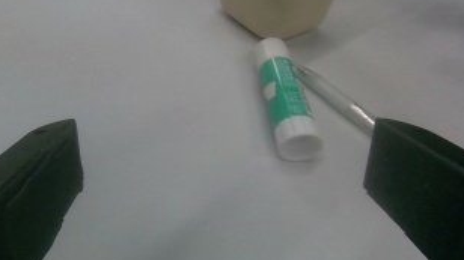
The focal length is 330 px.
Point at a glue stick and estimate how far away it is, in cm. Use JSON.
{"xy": [286, 98], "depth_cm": 19.8}
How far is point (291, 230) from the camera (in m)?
0.17
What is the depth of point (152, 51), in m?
0.26
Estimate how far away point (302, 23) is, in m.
0.28
